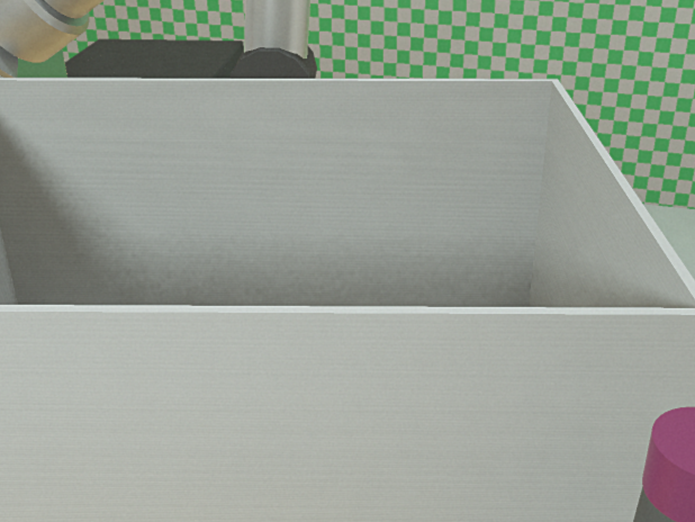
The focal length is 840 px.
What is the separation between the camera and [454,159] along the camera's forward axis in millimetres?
582

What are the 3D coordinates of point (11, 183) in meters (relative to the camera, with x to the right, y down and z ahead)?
(-0.238, -0.055, 0.602)

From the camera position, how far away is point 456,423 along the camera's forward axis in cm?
31.9

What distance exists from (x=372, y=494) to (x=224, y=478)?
0.196 feet

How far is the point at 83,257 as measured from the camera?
2.061ft

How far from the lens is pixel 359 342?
0.995 ft

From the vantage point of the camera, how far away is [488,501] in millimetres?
337

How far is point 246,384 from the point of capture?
0.314 metres

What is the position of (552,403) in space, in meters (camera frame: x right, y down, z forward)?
(0.077, 0.053, 0.313)

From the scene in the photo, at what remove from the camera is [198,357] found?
1.012 ft

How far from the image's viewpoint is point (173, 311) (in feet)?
0.986

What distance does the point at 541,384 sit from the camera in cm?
30.9

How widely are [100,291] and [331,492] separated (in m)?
0.361

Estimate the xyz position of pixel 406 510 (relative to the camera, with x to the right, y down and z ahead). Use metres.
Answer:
(0.024, 0.101, 0.341)
